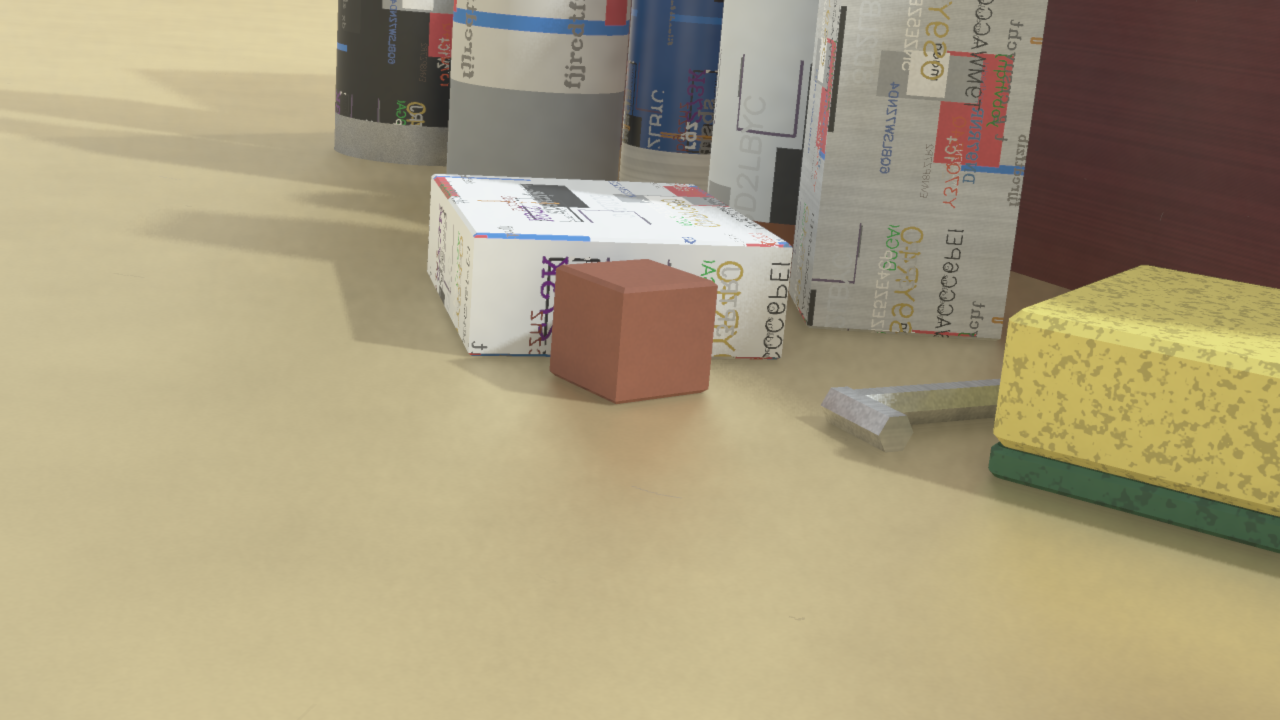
The block at (632, 329) width? A rough figure will do. About 0.03 m.
